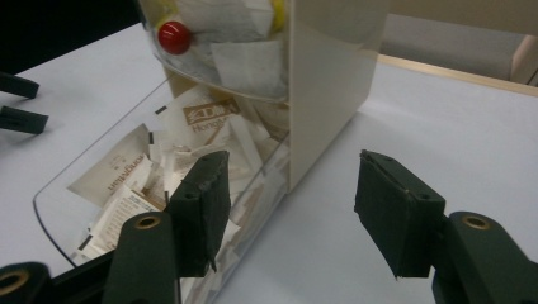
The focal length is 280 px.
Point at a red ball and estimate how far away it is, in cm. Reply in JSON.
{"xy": [174, 33], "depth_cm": 14.3}
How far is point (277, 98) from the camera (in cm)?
15.2
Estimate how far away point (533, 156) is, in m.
0.26
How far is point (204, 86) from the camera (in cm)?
23.4
